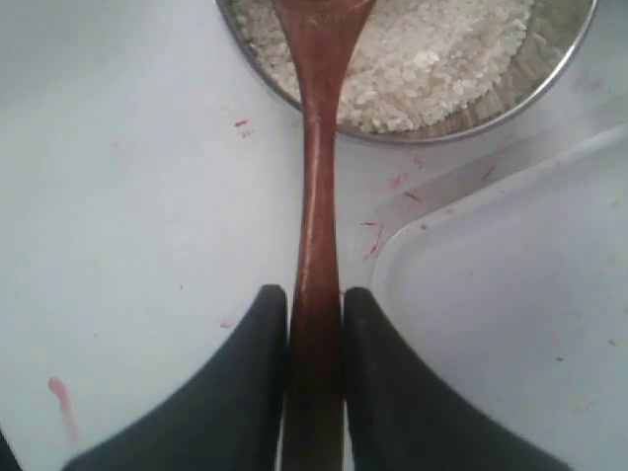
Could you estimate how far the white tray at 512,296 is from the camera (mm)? 239 mm.
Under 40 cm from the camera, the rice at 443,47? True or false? True.
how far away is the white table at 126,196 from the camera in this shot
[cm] 21.9 cm.
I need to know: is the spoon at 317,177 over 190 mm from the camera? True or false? False.
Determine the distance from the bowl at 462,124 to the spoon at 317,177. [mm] 96 mm.
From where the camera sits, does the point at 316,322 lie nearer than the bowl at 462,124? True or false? True.
